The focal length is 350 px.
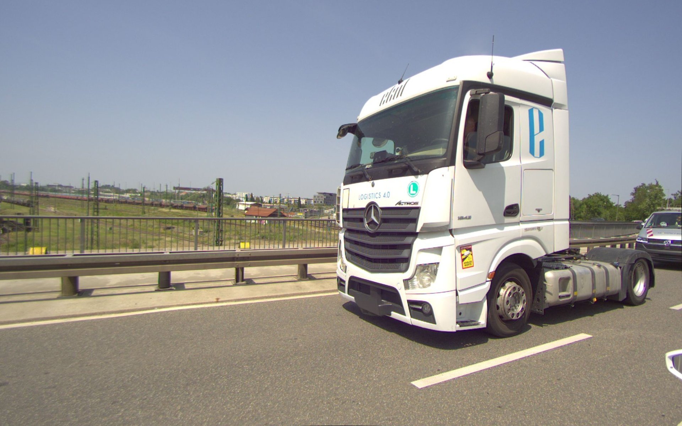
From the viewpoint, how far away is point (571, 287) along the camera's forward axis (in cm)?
520

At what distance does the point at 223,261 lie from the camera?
6.36 meters

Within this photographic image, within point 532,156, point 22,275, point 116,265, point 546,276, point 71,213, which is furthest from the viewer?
point 71,213

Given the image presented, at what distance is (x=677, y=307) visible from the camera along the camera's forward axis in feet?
18.8

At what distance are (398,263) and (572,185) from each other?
277cm

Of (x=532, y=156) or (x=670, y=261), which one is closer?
(x=532, y=156)

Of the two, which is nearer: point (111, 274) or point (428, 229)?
point (428, 229)

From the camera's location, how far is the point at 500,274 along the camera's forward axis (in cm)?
427

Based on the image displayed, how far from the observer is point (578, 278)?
5487mm

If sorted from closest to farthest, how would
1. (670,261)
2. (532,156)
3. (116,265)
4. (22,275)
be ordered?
(532,156)
(116,265)
(22,275)
(670,261)

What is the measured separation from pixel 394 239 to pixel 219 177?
22.7 m

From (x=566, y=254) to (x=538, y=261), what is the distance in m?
2.04

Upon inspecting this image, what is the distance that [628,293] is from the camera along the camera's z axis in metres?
6.79

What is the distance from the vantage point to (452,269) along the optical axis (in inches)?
177

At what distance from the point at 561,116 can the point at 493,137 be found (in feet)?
5.37

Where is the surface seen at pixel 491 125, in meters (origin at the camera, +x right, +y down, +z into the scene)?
(1.76, -1.03, 4.17)

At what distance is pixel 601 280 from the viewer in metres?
5.66

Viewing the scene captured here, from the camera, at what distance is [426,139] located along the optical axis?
6750 mm

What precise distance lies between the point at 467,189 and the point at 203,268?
5.53m

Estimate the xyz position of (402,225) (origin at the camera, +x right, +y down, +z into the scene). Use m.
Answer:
(0.92, 0.16, 5.46)

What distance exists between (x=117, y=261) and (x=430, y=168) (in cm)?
507

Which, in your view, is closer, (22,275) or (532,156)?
(532,156)

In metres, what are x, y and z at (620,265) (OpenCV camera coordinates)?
(4.73, 0.82, 5.98)
